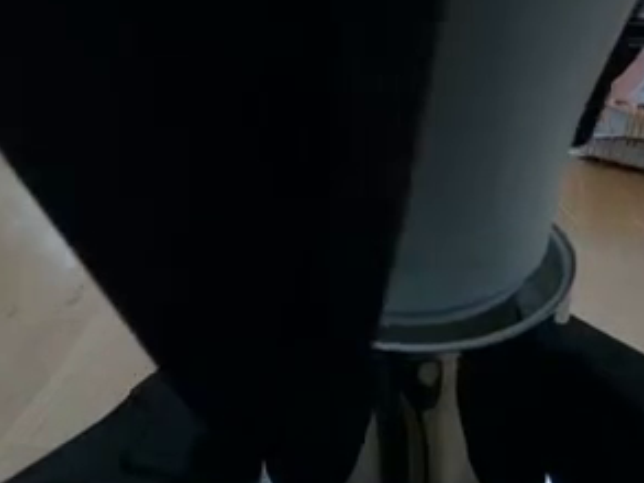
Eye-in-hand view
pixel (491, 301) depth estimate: 77 millimetres
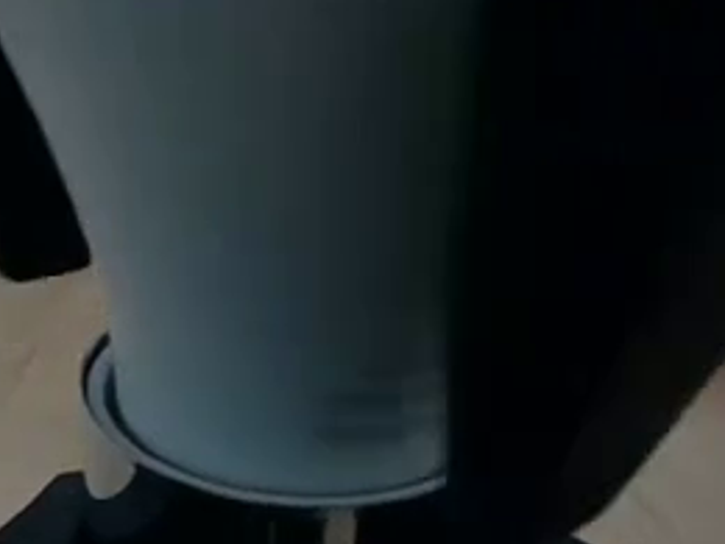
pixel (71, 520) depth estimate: 85 millimetres
